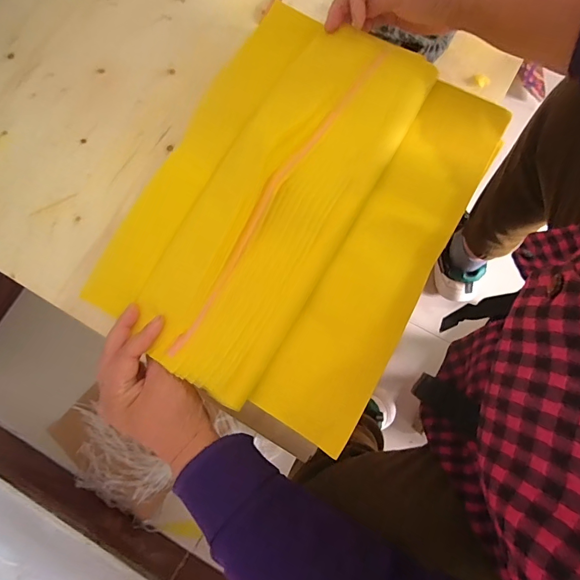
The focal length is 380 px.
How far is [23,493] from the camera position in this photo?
67.7 cm

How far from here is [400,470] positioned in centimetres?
38.9

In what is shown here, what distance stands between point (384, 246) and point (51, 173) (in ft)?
1.296

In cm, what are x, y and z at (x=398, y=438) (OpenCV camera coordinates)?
(21.9, 29.5, 75.8)

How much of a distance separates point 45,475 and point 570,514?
2.827 ft

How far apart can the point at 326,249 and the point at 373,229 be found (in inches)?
1.87

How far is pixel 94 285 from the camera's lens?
35.3 centimetres

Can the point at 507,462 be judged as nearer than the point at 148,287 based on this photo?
Yes

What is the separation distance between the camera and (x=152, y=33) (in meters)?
0.481

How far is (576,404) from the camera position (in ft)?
0.659

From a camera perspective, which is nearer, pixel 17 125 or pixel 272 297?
pixel 272 297

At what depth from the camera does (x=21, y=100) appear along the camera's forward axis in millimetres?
473

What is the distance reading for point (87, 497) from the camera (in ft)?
2.431

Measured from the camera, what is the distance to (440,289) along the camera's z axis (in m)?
0.816

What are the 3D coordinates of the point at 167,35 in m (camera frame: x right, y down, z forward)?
(-0.155, -0.326, 0.482)

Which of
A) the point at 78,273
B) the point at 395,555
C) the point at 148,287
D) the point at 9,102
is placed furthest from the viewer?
the point at 9,102

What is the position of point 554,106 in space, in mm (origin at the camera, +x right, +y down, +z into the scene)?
(315, -219, 433)

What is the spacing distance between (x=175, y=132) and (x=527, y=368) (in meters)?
0.435

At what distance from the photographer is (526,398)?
23.0 cm

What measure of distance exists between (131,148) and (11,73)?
0.192 m

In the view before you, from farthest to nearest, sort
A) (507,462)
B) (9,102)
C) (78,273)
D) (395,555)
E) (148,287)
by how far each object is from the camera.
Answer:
(9,102)
(78,273)
(148,287)
(395,555)
(507,462)

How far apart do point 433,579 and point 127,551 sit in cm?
59.6

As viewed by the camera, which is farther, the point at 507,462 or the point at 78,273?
the point at 78,273
